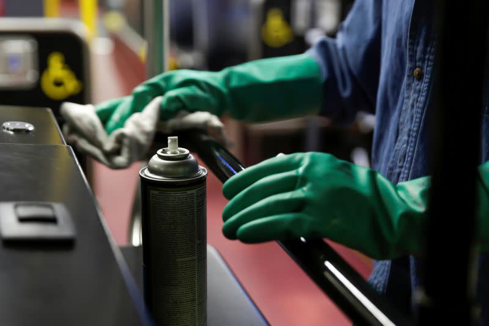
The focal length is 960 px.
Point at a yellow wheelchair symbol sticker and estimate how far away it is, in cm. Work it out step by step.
Pixel: (59, 79)
Endpoints: (51, 53), (65, 98)
Size in the image = √((65 − 51)² + (98 − 53)²) = 47 px
Actual size ≈ 9.2 cm
Depth = focal length × actual size / size in the image = 960 × 9.2 / 47 = 187.9 cm
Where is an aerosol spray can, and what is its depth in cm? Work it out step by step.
Pixel: (174, 236)
Endpoints: (170, 137), (178, 324)
Size in the image = √((178 − 170)² + (324 − 137)²) = 187 px
Actual size ≈ 18.3 cm
Depth = focal length × actual size / size in the image = 960 × 18.3 / 187 = 93.9 cm
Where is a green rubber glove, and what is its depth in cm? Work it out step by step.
Pixel: (228, 92)
Endpoints: (96, 107), (321, 83)
Size in the image = √((321 − 96)² + (107 − 83)²) = 226 px
Actual size ≈ 31.9 cm
Depth = focal length × actual size / size in the image = 960 × 31.9 / 226 = 135.5 cm
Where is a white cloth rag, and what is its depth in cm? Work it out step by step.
Pixel: (131, 133)
Endpoints: (65, 135), (222, 125)
Size in the image = √((222 − 65)² + (135 − 125)²) = 157 px
Actual size ≈ 19.7 cm
Depth = focal length × actual size / size in the image = 960 × 19.7 / 157 = 120.5 cm
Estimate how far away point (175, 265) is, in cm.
94.2
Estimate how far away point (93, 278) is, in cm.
74.5
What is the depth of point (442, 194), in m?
0.685
